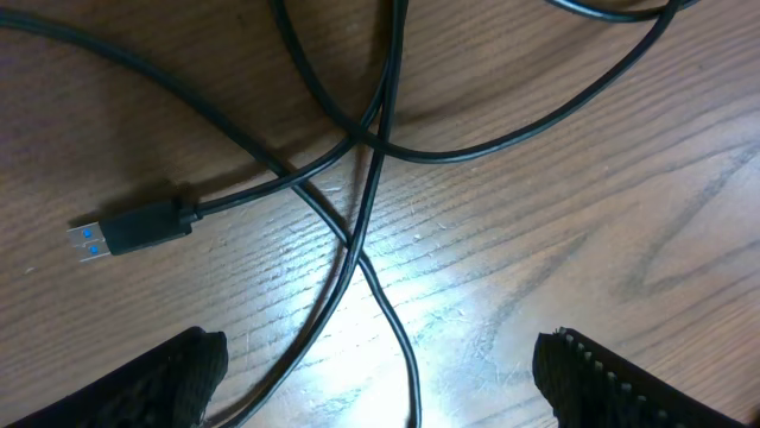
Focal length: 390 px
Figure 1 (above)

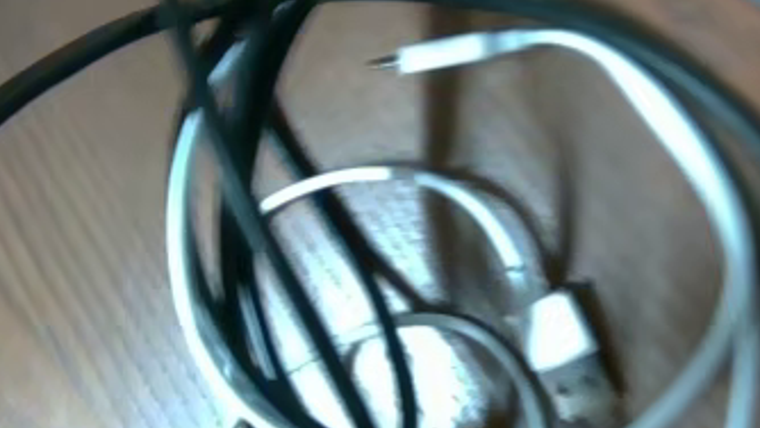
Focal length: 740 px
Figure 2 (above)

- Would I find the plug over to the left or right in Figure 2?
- right
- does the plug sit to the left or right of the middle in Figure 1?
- left
